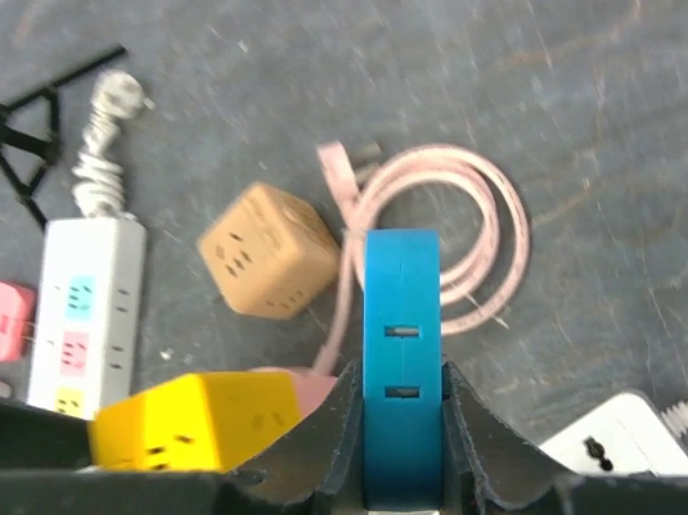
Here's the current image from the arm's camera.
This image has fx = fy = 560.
Would the left arm have the shorter reach to the white power strip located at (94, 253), if arms stood at the photo's left and right edges?
1: yes
2: no
1
With x growing to the right, is centre_x minus the white power strip's x less than zero?
1: no
2: yes
1
If the image gets a direction arrow showing which way the gripper must move to reach the beige cube adapter, does it point left or right?
1: right
2: left
2
